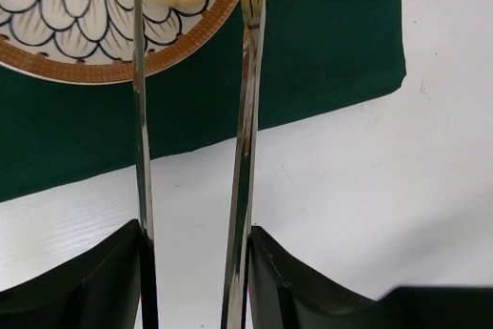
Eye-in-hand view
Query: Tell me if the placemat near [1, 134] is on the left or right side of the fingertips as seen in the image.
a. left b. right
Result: a
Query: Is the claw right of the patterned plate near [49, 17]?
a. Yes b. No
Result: a
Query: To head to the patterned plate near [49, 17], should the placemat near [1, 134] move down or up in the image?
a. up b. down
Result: a
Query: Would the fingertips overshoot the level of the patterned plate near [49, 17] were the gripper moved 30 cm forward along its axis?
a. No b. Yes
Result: b
